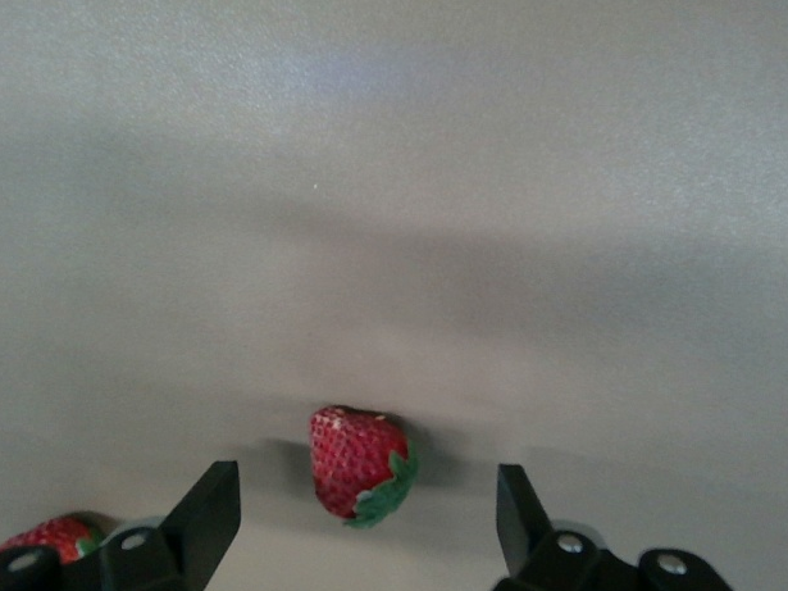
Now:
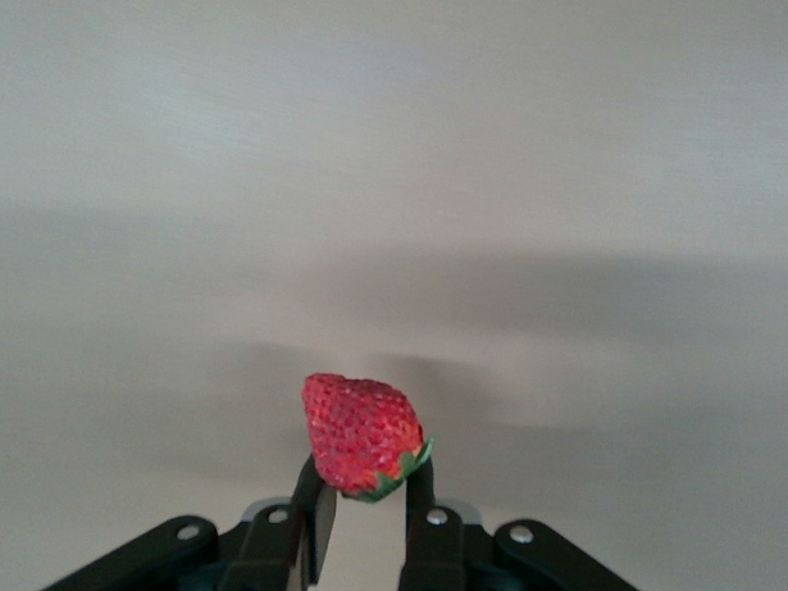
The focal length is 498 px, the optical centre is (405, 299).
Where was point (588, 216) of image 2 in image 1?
[10, 204]
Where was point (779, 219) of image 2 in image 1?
[244, 233]
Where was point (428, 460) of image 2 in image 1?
on the gripper
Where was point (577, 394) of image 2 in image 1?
[33, 416]
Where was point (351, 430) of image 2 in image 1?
moved
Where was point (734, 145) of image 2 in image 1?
[177, 134]
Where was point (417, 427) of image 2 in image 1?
moved
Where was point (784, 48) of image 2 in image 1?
[221, 16]
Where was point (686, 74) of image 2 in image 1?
[104, 37]
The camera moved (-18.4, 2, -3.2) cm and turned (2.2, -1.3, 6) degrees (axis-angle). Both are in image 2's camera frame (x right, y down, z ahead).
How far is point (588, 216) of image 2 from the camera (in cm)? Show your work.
Same point in image 1: (10, 204)
Lens distortion: small
Corrected for the turn = (10, 204) rotated by (-2.2, 1.3, -6) degrees = (23, 265)
Parallax in x = 23 − 588 = -565 px
Pixels from centre = 23 − 405 = -382 px
Depth = (focal length × move right − pixels from centre × move ahead) ÷ parallax = (498 × (-18.4) − (-382) × (-3.2)) ÷ (-565) = (-9163.2 − 1222.4) ÷ (-565) = -10385.6 ÷ (-565) = 18.4 cm
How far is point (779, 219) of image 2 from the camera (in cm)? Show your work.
Same point in image 1: (244, 233)
Lens distortion: small
Corrected for the turn = (244, 233) rotated by (-2.2, 1.3, -6) degrees = (252, 269)
Parallax in x = 252 − 779 = -527 px
Pixels from centre = 252 − 405 = -153 px
Depth = (focal length × move right − pixels from centre × move ahead) ÷ parallax = (498 × (-18.4) − (-153) × (-3.2)) ÷ (-527) = (-9163.2 − 489.6) ÷ (-527) = -9652.8 ÷ (-527) = 18.3 cm
